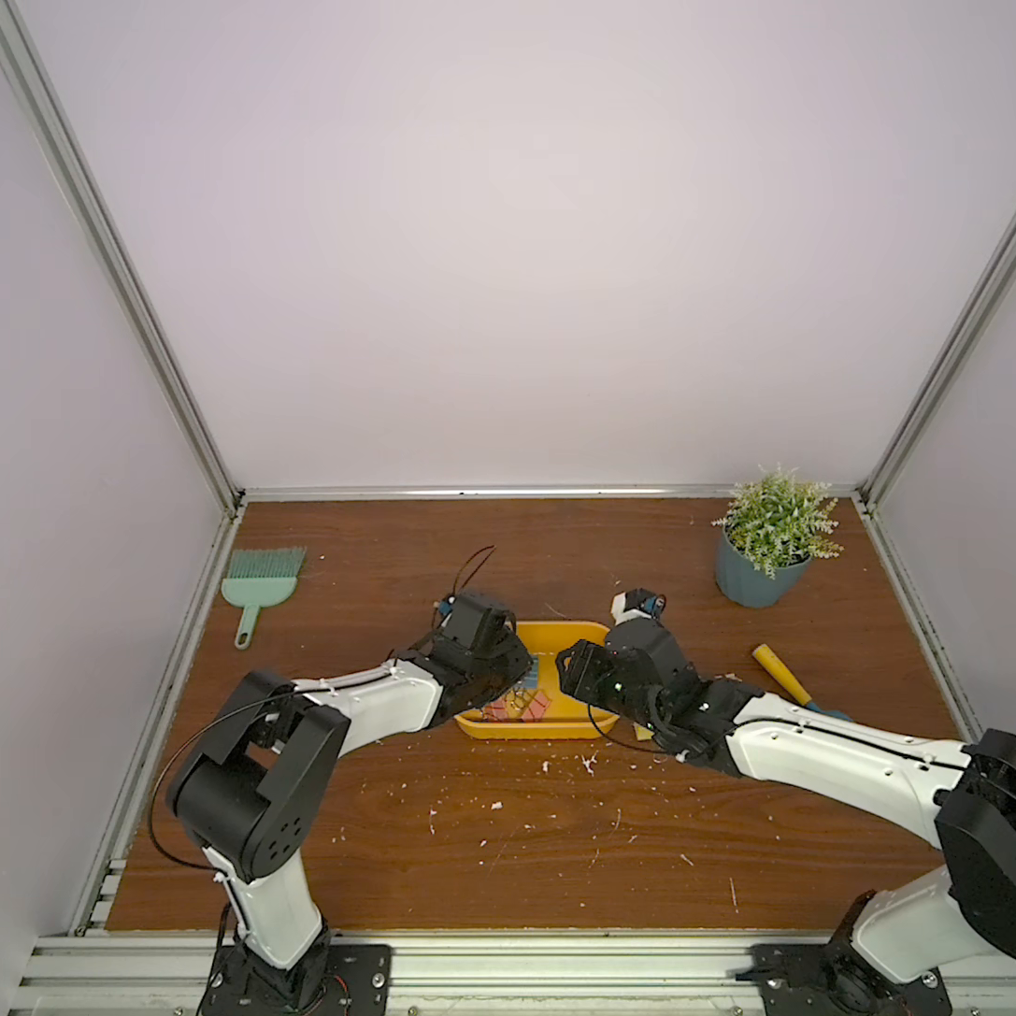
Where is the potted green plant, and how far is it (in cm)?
(774, 525), 95.7 cm
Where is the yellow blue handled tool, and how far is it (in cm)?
(764, 654), 99.9 cm
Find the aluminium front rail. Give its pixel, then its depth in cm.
(566, 976), 76.2 cm
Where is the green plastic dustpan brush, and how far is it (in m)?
(257, 578), 1.122 m
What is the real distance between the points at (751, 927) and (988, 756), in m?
0.438
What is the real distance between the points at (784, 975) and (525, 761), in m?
0.376
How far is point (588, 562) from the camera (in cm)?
114.1
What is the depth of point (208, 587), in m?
1.168
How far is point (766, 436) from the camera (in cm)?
117.3
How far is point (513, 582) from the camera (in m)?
1.112
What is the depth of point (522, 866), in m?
0.829
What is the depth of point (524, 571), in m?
1.126
